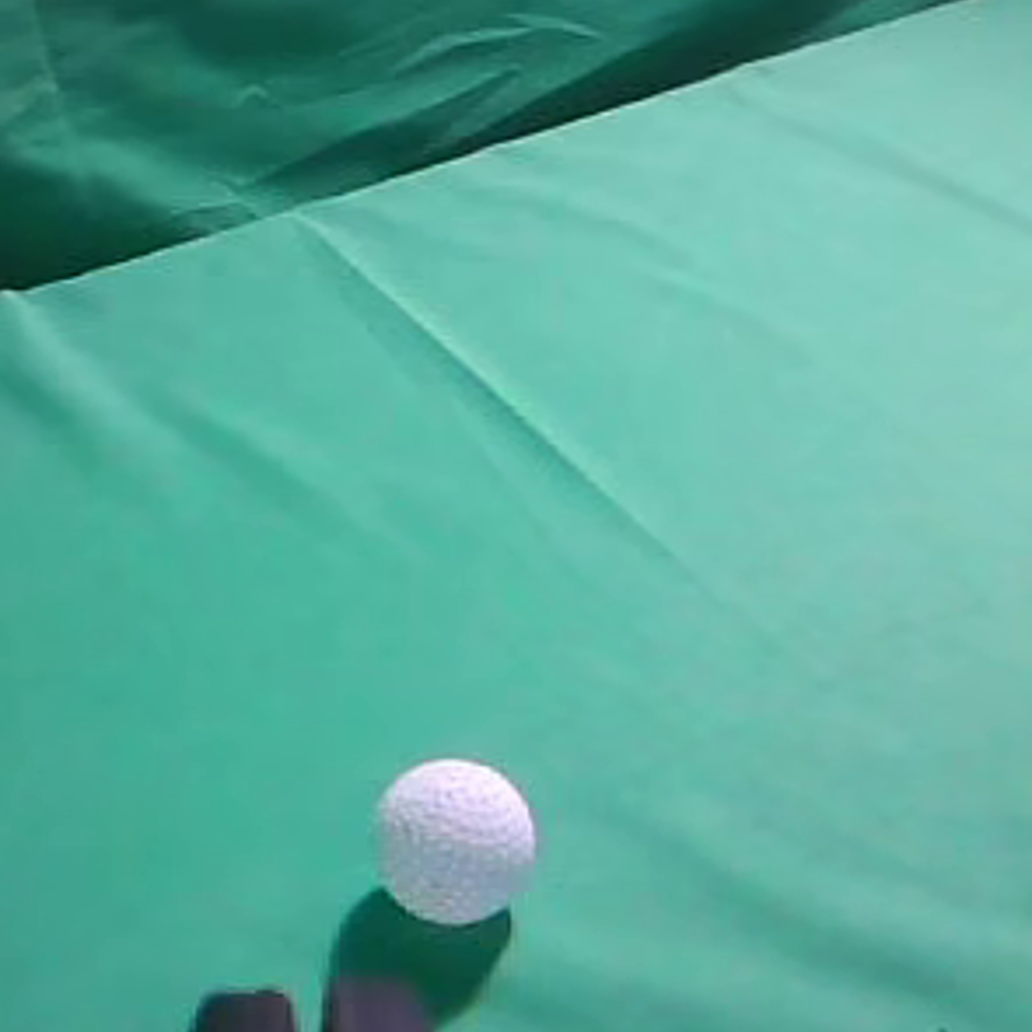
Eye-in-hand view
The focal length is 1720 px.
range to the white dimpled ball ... 0.41 m
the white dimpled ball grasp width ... 0.04 m
